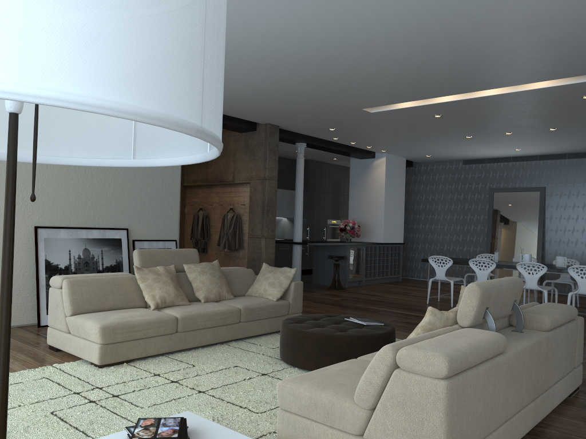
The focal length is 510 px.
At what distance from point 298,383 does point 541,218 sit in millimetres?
9865

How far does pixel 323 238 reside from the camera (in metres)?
13.6

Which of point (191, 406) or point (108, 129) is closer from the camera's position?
point (108, 129)

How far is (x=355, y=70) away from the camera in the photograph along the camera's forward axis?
565 cm

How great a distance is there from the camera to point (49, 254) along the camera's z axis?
19.4 feet

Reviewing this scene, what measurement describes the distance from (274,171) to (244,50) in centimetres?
383

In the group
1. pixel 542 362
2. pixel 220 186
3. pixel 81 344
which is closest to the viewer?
pixel 542 362

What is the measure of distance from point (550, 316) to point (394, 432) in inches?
67.2

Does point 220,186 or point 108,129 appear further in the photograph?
point 220,186

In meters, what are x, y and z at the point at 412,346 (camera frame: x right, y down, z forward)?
(0.55, 0.59, 2.34)

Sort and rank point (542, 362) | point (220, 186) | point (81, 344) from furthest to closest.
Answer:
point (220, 186) > point (81, 344) > point (542, 362)

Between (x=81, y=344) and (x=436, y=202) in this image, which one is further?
(x=436, y=202)

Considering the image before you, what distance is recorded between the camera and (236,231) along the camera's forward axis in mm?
9190

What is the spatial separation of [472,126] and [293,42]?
460cm

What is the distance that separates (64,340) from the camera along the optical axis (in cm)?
452

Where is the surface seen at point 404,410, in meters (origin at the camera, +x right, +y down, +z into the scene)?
(0.51, 0.86, 2.30)

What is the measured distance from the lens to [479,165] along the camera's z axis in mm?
12027

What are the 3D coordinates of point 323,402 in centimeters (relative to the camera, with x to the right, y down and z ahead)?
(16, 94, 259)

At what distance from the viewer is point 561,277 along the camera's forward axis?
29.8 feet

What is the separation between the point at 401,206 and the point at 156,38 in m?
11.9

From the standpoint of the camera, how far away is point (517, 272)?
11.2m

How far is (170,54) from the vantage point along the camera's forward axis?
0.68m

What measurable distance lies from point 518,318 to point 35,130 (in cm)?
323
